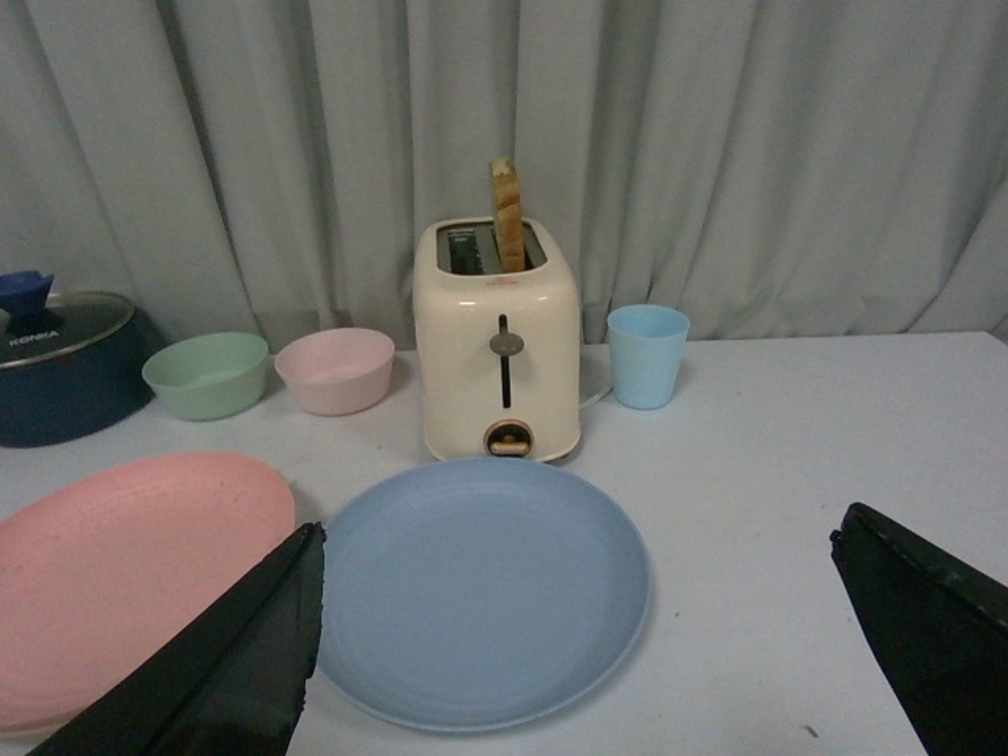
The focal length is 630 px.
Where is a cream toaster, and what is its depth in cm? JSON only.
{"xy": [498, 334], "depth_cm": 46.1}
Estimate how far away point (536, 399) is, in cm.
49.7
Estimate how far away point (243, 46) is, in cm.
54.9
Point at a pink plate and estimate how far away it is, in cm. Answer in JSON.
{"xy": [114, 559], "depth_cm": 45.5}
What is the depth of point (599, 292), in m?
0.693
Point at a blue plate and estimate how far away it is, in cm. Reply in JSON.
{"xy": [489, 581], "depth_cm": 42.8}
